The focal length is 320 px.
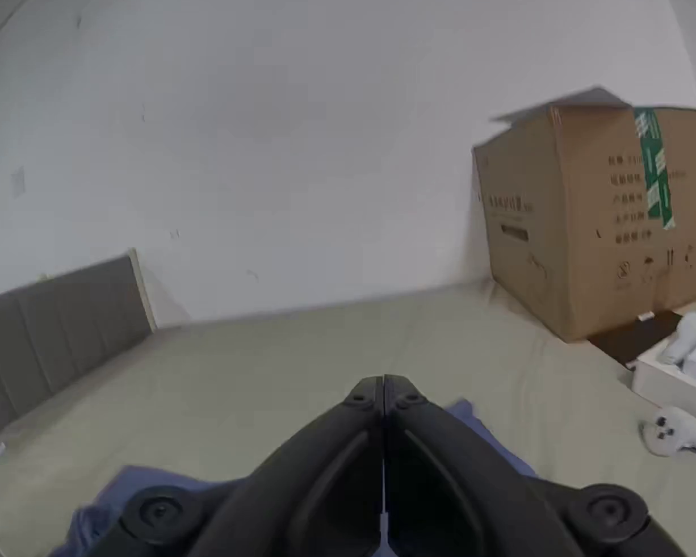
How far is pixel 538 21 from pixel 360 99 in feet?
2.76

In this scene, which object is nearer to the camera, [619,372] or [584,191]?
[619,372]

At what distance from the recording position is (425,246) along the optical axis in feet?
3.83

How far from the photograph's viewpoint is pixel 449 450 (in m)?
0.07

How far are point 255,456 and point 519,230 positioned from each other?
0.81 meters

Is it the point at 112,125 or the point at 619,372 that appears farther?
the point at 112,125

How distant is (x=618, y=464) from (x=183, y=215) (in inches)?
59.54

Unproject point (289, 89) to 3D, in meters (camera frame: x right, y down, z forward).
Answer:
(-0.239, -0.709, 1.074)

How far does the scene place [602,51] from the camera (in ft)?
2.77

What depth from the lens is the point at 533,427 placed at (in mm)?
396

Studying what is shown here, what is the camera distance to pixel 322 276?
4.061 feet

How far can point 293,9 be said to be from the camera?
3.219ft

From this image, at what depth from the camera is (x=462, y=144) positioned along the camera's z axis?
1054 mm

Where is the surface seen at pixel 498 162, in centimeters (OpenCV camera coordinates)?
(44.3, -33.9, 83.7)

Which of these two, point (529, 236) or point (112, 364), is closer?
point (529, 236)

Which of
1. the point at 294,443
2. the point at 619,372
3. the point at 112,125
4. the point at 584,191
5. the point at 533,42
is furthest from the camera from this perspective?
the point at 112,125

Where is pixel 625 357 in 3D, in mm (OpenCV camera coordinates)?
(524, 169, 452)

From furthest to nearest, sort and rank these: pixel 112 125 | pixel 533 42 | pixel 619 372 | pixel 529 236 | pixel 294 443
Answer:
pixel 112 125, pixel 533 42, pixel 529 236, pixel 619 372, pixel 294 443

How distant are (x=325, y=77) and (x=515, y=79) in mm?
734

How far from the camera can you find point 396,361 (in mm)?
707

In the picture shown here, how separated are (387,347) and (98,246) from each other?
1.52 meters

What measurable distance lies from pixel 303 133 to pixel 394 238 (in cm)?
52.3

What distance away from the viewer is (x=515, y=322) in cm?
74.0
